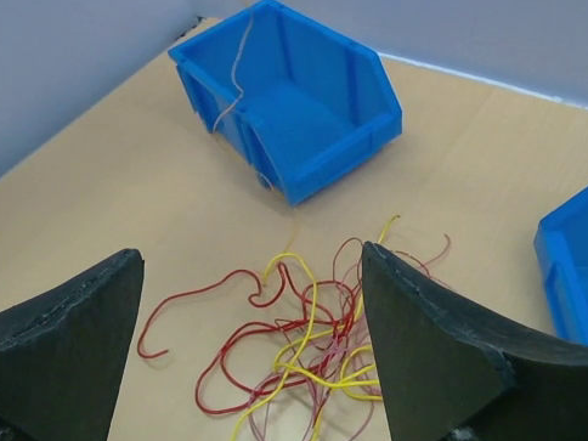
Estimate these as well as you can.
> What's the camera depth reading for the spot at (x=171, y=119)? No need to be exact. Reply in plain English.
The spot at (x=171, y=119) lies at roughly 657 mm from the camera.
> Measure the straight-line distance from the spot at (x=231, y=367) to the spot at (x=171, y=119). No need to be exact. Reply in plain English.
Measured point to point, the spot at (x=231, y=367) and the spot at (x=171, y=119) are 376 mm apart.
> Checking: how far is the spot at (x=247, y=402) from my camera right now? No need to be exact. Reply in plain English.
The spot at (x=247, y=402) sits 399 mm from the camera.
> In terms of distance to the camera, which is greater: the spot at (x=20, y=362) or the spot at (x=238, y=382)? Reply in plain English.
Comparing the spot at (x=20, y=362) with the spot at (x=238, y=382), the object at greater depth is the spot at (x=238, y=382).
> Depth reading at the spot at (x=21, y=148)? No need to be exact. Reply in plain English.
The depth of the spot at (x=21, y=148) is 702 mm.
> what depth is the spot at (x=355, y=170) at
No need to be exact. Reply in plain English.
The distance from the camera to the spot at (x=355, y=170) is 539 mm.
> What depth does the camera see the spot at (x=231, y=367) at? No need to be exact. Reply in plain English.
Looking through the camera, the spot at (x=231, y=367) is about 422 mm away.
